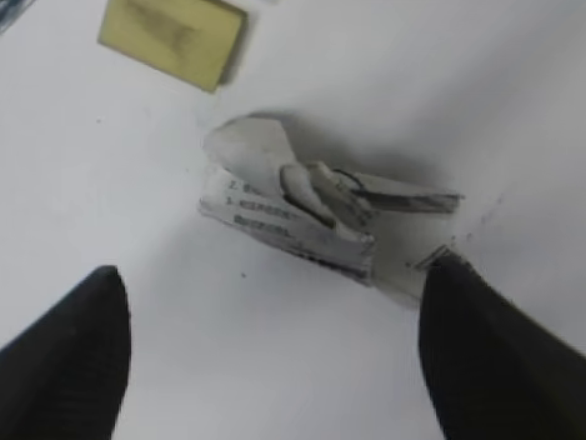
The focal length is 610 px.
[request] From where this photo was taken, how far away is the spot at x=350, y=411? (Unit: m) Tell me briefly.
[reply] Close to 0.212 m.
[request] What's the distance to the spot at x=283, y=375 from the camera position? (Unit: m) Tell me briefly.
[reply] About 0.206 m.
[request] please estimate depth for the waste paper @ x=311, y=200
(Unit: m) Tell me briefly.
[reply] Somewhere near 0.140 m.
